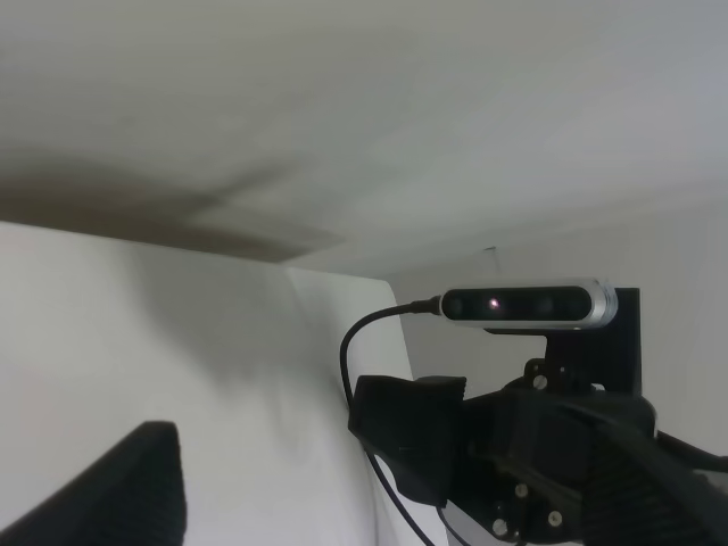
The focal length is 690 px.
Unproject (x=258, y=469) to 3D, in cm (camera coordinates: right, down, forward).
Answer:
(-5.6, 9.6, 34.5)

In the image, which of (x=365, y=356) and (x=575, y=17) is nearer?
(x=575, y=17)

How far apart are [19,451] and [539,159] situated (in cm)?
34.3

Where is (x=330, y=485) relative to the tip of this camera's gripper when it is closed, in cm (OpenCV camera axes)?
(-2.8, 9.9, 30.5)

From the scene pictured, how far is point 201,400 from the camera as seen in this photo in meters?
0.312

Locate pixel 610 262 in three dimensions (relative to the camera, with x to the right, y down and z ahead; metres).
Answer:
(0.266, -0.017, 0.770)

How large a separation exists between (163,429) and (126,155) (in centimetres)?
25.5

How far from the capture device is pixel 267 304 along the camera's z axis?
409 mm

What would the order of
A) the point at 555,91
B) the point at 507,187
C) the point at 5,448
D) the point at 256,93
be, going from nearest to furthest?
the point at 5,448 < the point at 256,93 < the point at 555,91 < the point at 507,187

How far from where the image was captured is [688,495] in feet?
0.306

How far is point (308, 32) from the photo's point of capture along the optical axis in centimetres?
25.4

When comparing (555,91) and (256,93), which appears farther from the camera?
(555,91)

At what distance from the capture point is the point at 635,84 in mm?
353

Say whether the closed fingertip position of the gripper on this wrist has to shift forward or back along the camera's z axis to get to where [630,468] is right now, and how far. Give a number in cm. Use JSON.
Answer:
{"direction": "back", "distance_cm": 2.1}

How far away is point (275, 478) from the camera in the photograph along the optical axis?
0.361 m

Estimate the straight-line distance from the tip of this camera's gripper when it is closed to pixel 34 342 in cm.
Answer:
15.5

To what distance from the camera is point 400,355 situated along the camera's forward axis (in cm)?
64.2

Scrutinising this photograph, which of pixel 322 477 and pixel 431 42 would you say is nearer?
pixel 431 42

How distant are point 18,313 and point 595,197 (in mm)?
467

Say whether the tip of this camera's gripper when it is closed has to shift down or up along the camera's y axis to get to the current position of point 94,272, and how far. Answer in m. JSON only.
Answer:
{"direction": "up", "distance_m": 0.032}

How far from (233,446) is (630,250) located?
22.28 inches

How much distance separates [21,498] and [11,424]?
22mm

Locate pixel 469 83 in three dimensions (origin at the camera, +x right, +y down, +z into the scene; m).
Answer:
(0.045, -0.088, 0.316)

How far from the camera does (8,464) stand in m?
0.206

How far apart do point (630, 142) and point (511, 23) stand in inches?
8.18

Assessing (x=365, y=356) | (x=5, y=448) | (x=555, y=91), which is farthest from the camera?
(x=365, y=356)

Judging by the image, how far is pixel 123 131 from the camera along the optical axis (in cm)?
31.5
